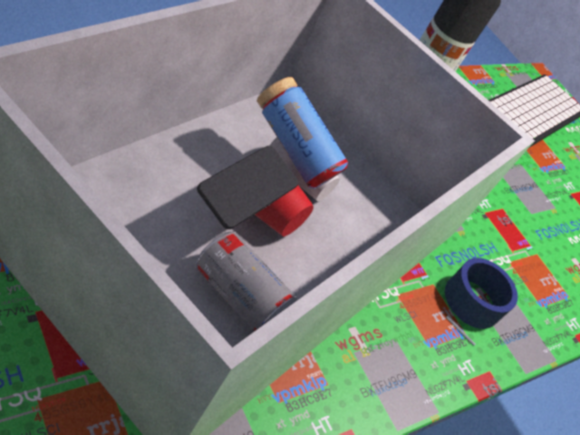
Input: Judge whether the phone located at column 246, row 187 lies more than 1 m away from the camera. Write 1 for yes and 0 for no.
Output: 0
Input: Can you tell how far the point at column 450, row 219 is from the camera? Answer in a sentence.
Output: The camera is separated from the point at column 450, row 219 by 0.915 m.
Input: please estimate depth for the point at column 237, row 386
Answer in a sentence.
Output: From the viewpoint of this photo, the point at column 237, row 386 is 0.643 m away.
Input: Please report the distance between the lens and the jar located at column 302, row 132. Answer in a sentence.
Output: Measured from the camera, the jar located at column 302, row 132 is 0.925 m away.
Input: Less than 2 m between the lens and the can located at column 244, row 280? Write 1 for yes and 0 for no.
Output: 1
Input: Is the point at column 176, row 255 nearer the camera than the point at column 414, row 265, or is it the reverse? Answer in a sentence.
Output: Looking at the point at column 176, row 255 and the point at column 414, row 265, the camera sits closer to the point at column 176, row 255.
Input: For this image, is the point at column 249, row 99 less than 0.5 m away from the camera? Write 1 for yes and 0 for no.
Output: 0
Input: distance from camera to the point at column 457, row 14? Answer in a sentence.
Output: Relative to the camera, the point at column 457, row 14 sits at a depth of 1.159 m.
